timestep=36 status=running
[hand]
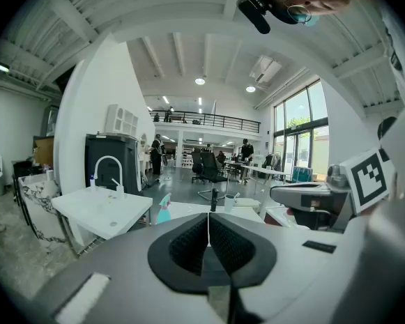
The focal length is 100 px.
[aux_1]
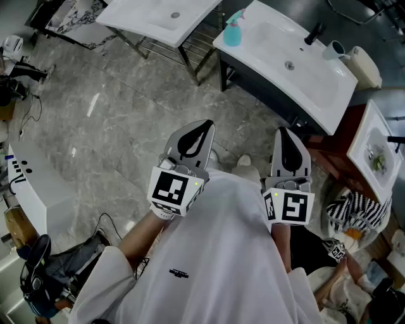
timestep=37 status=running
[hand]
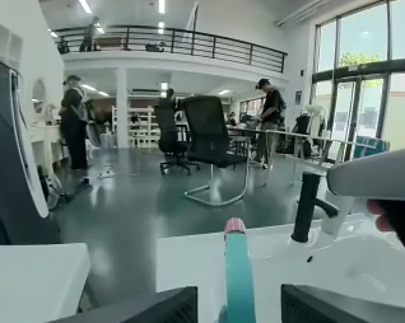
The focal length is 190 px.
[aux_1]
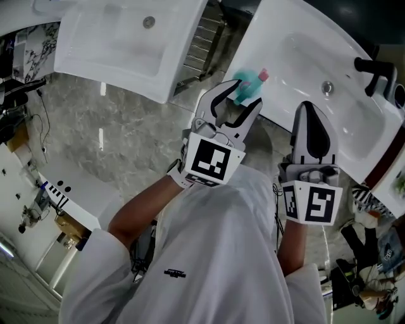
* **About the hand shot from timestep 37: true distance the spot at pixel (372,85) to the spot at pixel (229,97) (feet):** 13.6
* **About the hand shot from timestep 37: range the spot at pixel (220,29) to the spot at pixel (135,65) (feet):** 8.6
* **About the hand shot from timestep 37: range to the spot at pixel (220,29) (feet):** 17.5
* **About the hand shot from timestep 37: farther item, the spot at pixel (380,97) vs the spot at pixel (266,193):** spot at pixel (380,97)
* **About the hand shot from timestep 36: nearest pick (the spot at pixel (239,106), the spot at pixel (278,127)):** spot at pixel (278,127)
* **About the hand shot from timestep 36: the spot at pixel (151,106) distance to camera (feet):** 21.6
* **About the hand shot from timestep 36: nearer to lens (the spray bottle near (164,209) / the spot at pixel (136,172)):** spray bottle near (164,209)
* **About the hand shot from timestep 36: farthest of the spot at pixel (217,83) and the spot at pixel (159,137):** spot at pixel (217,83)
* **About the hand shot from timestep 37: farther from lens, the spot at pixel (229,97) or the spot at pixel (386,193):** spot at pixel (229,97)
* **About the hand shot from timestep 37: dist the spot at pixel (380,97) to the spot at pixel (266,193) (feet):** 12.2
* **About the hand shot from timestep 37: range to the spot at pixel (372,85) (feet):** 10.8
